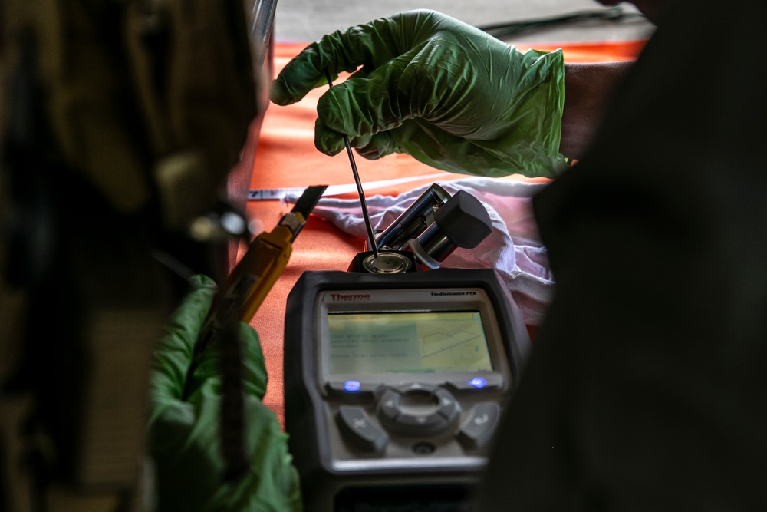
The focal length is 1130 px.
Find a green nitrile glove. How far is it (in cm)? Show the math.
Location: (434, 95)
Opposite edges: (282, 70), (561, 118)
Span in pixels = sqrt((561 - 282)**2 + (118 - 70)**2) = 283 px
Physical span ~ 22.1 cm
Distance from the camera = focal length * physical span / span in pixels = 1130 * 22.1 / 283 = 88.2 cm
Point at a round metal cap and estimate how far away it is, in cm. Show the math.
Location: (386, 263)
Opposite edges: (363, 263), (411, 264)
Span in pixels = sqrt((411 - 363)**2 + (264 - 263)**2) = 48 px
Physical span ~ 3.2 cm
Distance from the camera = focal length * physical span / span in pixels = 1130 * 3.2 / 48 = 75.3 cm
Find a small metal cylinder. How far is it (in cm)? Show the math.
Location: (413, 219)
Opposite edges: (379, 249), (444, 189)
Span in pixels = sqrt((444 - 379)**2 + (249 - 189)**2) = 88 px
Physical span ~ 6.2 cm
Distance from the camera = focal length * physical span / span in pixels = 1130 * 6.2 / 88 = 79.6 cm
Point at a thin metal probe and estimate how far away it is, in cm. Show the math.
Location: (359, 186)
Opposite edges: (327, 71), (377, 256)
Span in pixels = sqrt((377 - 327)**2 + (256 - 71)**2) = 192 px
Physical span ~ 13.2 cm
Distance from the camera = focal length * physical span / span in pixels = 1130 * 13.2 / 192 = 77.7 cm
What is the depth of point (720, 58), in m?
0.46
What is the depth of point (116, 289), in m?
0.48
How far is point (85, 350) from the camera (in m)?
0.48
